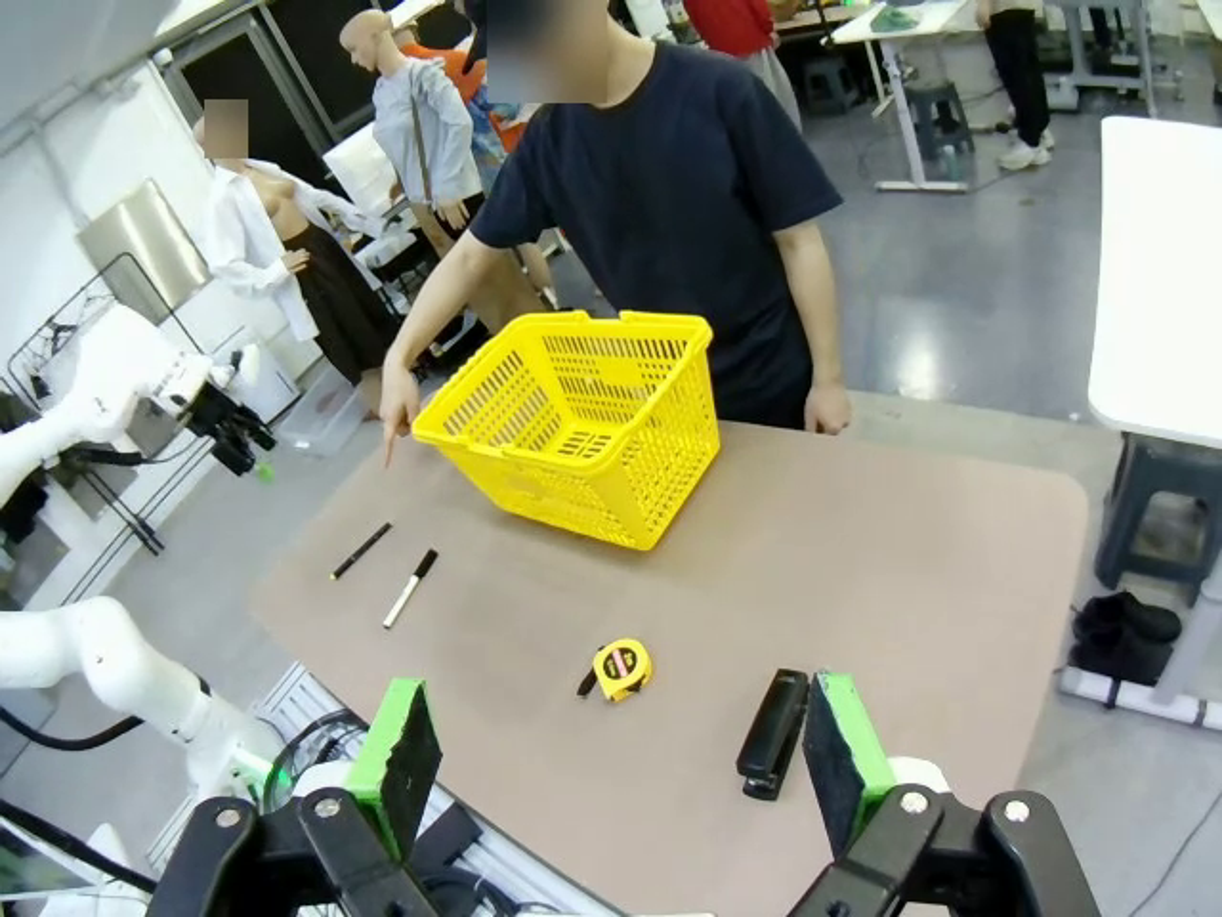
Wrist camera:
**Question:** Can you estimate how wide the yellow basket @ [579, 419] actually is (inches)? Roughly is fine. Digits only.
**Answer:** 15

